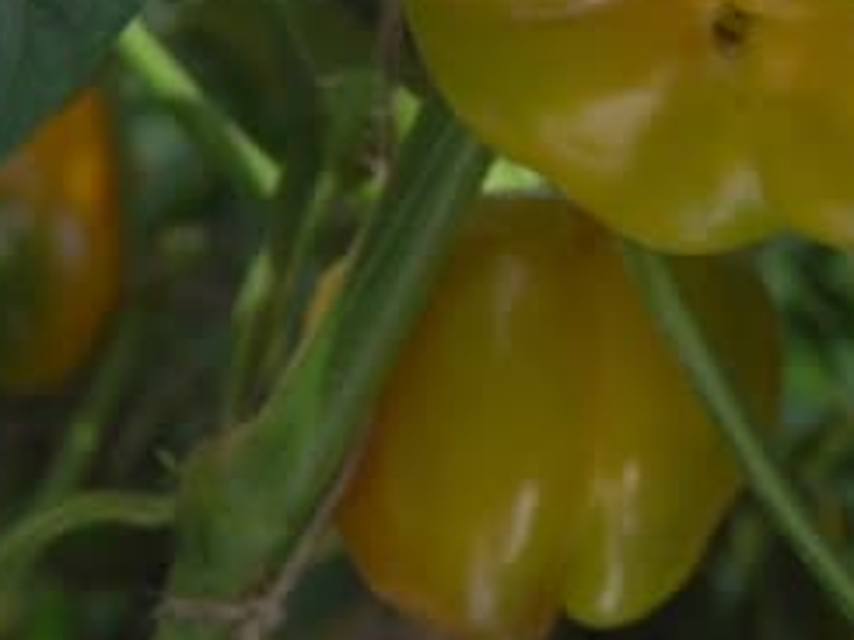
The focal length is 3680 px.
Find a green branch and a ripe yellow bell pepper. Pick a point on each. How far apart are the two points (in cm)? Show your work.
Green branch: at (197, 110), depth ≈ 68.6 cm
Ripe yellow bell pepper: at (547, 435), depth ≈ 65.1 cm
Gap across the image ≈ 8.9 cm
Depth gap = 68.6 − 65.1 = 3.5 cm
Total distance = √(gap across the image² + depth gap²) = √(8.9² + 3.5²) = 9.6 cm
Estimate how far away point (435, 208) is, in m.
0.60
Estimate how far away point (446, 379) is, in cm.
64.3
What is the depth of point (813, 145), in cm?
56.1
